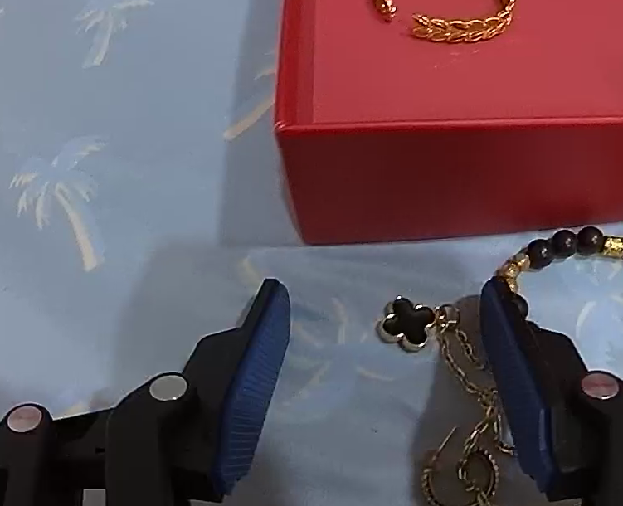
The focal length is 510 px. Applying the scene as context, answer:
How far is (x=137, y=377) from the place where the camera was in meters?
0.127

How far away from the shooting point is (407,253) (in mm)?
137

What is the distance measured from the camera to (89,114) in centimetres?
17.3

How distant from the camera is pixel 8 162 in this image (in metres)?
0.166

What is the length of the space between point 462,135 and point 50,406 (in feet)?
0.413

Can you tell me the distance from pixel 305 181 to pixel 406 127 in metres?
0.027

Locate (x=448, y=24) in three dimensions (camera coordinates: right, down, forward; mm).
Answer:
(48, -81, 165)

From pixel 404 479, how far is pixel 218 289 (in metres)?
0.068

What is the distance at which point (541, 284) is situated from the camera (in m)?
0.128

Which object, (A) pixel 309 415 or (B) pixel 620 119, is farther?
(A) pixel 309 415

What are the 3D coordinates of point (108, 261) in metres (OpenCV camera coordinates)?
(-0.060, 0.004, 0.144)

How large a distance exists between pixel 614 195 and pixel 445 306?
0.177 ft

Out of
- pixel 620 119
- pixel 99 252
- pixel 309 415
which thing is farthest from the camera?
pixel 99 252

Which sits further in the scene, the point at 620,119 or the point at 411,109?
the point at 411,109

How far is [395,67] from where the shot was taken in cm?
16.8

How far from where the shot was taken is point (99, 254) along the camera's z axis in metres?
0.146

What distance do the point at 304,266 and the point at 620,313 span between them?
8.8 cm

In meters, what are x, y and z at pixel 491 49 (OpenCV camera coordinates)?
(0.066, -0.074, 0.169)

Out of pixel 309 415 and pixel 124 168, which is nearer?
pixel 309 415

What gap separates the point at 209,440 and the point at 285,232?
7.6 centimetres

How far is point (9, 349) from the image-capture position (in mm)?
132

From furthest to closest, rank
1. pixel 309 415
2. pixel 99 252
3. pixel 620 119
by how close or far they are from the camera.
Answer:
pixel 99 252
pixel 309 415
pixel 620 119

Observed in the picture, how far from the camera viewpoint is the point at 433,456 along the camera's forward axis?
0.365ft
